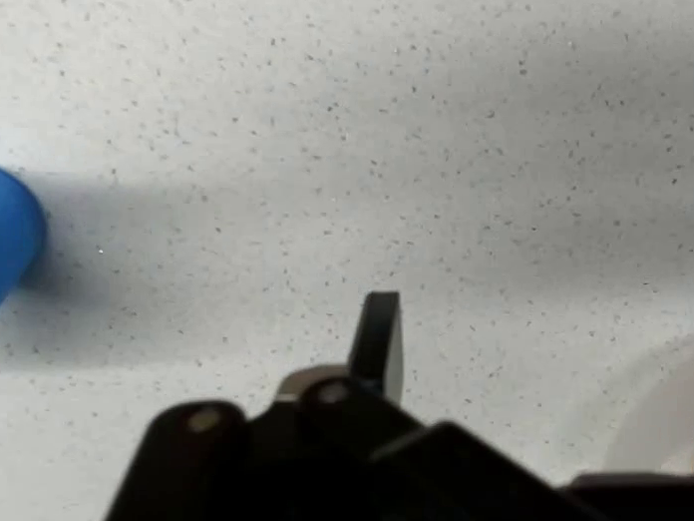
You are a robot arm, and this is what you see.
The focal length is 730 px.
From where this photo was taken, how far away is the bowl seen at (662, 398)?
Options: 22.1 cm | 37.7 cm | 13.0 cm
37.7 cm

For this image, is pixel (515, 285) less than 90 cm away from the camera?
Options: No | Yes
Yes

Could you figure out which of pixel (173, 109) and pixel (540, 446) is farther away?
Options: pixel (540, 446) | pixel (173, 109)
pixel (540, 446)

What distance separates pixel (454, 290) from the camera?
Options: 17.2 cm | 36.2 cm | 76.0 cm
36.2 cm

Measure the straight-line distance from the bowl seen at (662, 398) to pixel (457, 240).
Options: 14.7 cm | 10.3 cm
14.7 cm

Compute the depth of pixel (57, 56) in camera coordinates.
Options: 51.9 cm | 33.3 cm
33.3 cm

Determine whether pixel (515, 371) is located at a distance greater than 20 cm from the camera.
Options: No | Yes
Yes

